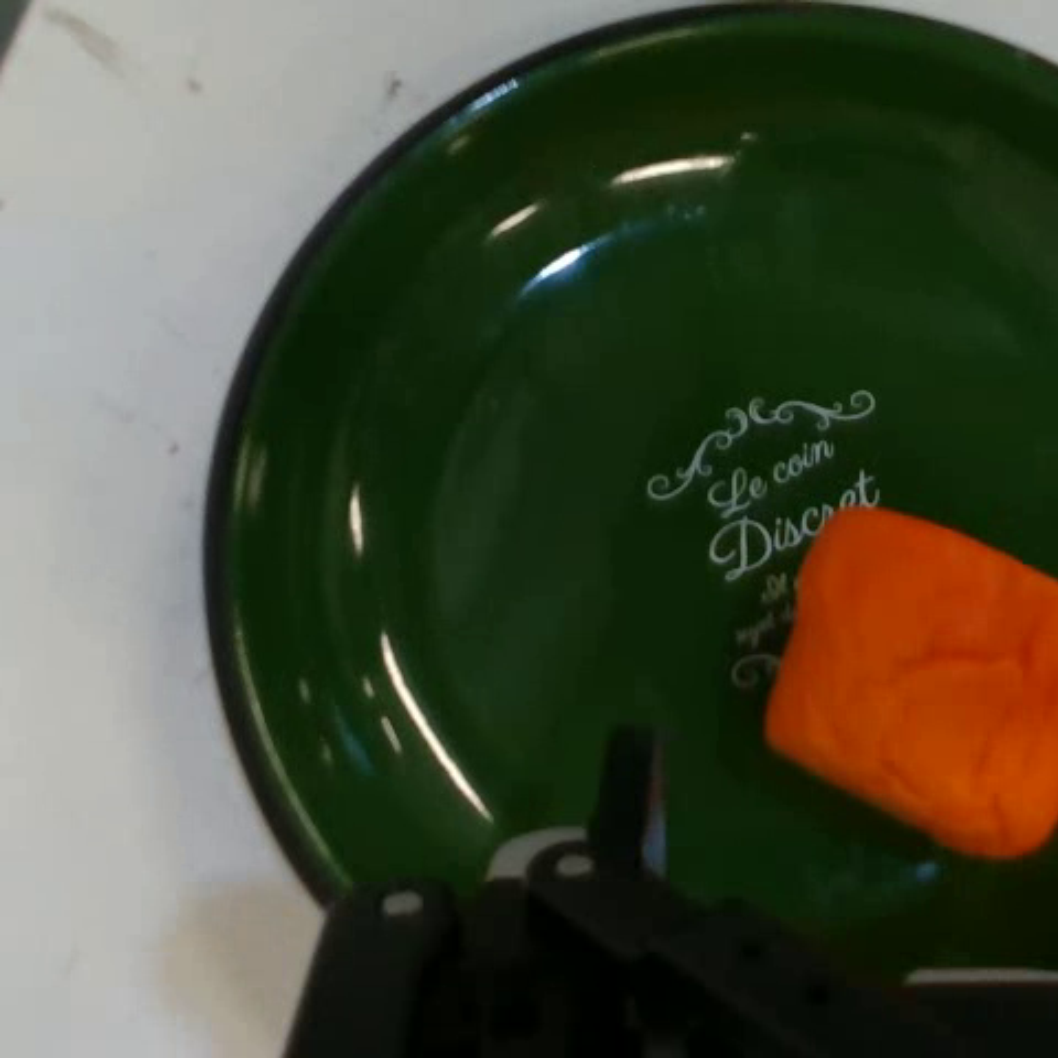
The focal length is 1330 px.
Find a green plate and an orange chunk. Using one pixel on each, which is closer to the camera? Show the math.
Green plate: pixel (721, 274), depth: about 30.0 cm
Orange chunk: pixel (948, 684), depth: about 22.4 cm
Comparison: 22.4 < 30.0
Closer: orange chunk
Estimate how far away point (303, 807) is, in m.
0.24
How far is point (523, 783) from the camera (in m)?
0.27
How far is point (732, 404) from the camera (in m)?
0.29
